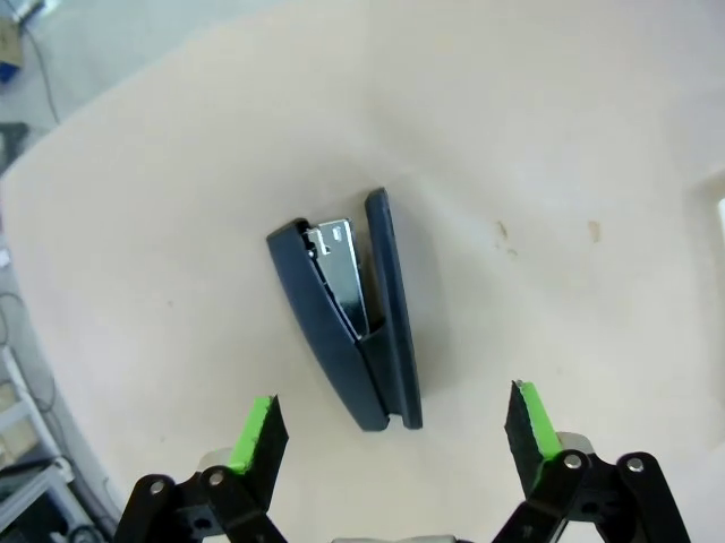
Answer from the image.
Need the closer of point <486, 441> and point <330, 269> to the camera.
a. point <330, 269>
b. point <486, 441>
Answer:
a
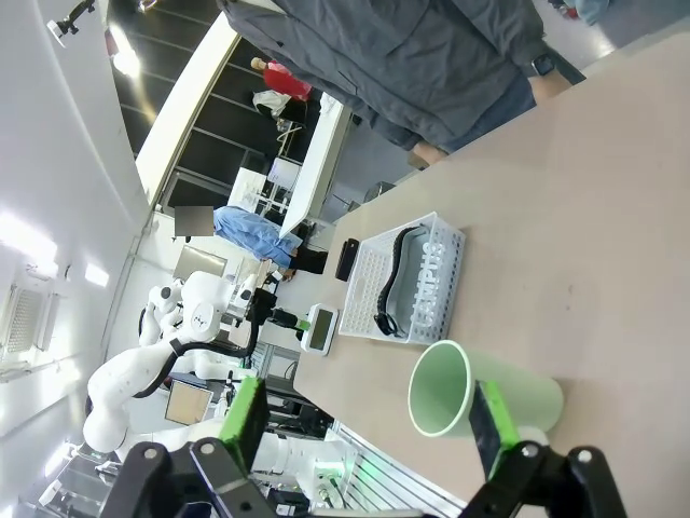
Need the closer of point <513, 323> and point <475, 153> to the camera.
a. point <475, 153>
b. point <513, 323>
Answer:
b
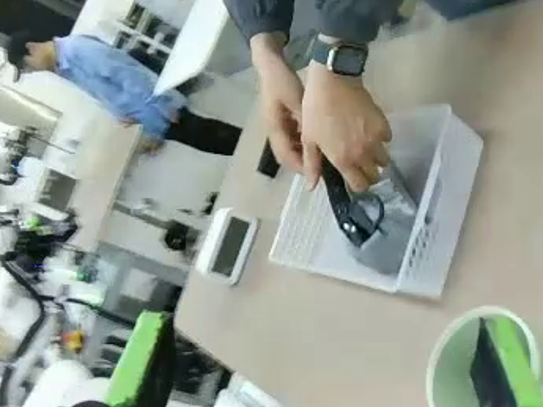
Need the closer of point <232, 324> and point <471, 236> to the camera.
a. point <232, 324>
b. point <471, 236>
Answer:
b
